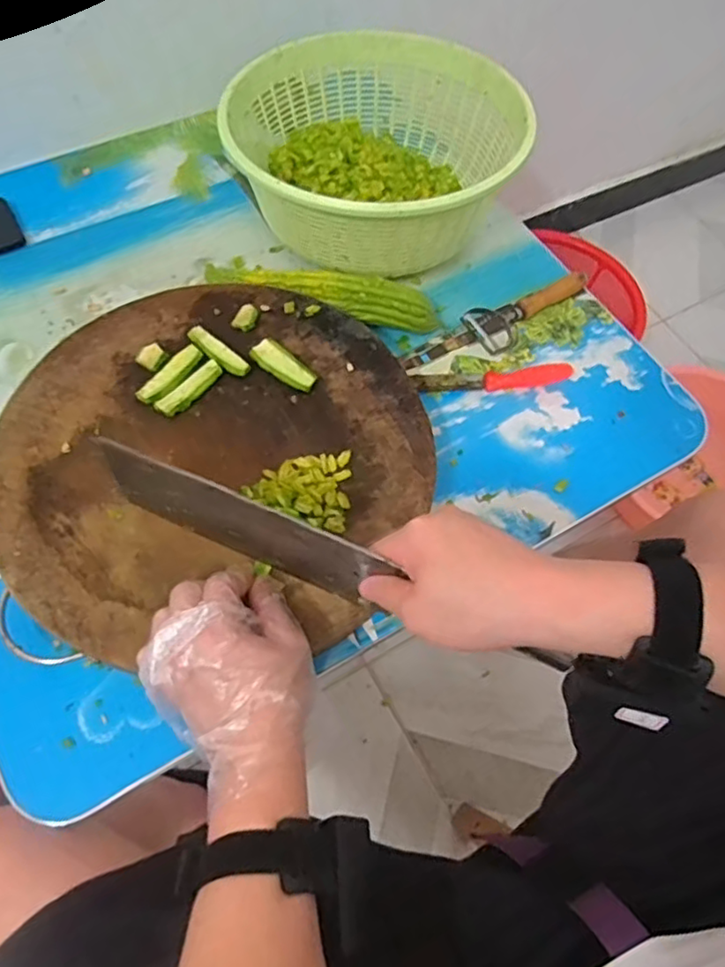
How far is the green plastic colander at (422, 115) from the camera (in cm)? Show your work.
Edge pixels: (216, 127), (537, 127)
Real span ≈ 32.5 cm
Span in the image = 537 − 216 = 321 px
Focal length ≈ 630 px
Depth = focal length × real span / span in the image = 630 × 32.5 / 321 = 63.8 cm
